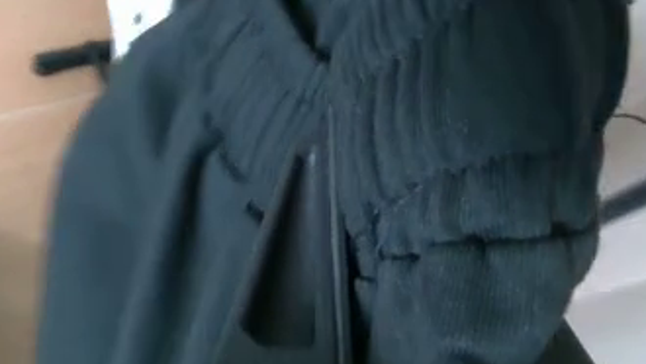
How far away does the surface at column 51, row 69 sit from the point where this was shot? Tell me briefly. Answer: In this image, the depth of the surface at column 51, row 69 is roughly 50 in.
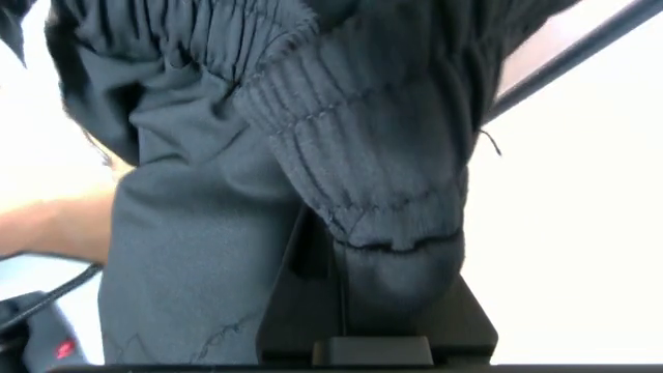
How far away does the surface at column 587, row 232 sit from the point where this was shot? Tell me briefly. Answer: In this image, the depth of the surface at column 587, row 232 is roughly 28 in.
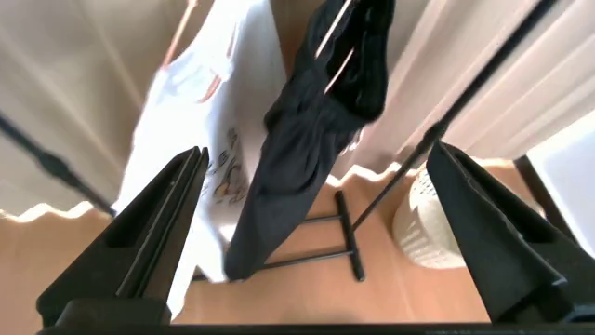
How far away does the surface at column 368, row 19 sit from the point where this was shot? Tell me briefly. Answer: In this image, the depth of the surface at column 368, row 19 is roughly 17 in.
